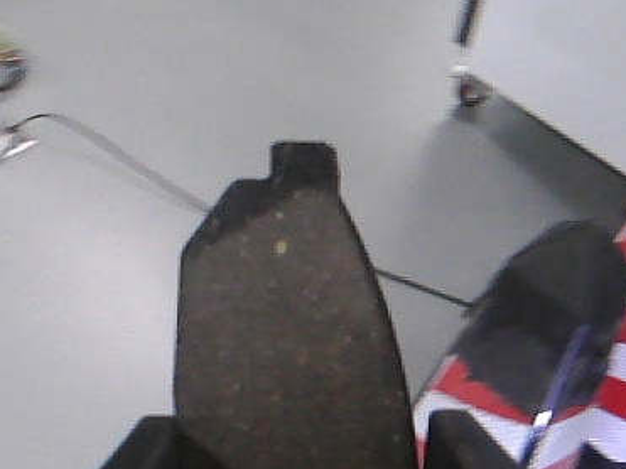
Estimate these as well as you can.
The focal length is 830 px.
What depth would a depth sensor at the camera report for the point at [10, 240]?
1.49 meters
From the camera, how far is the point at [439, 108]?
1.85 meters
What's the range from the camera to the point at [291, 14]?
2.05 meters
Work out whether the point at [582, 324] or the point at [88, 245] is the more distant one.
The point at [88, 245]
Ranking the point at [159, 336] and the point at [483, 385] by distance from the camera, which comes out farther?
The point at [159, 336]
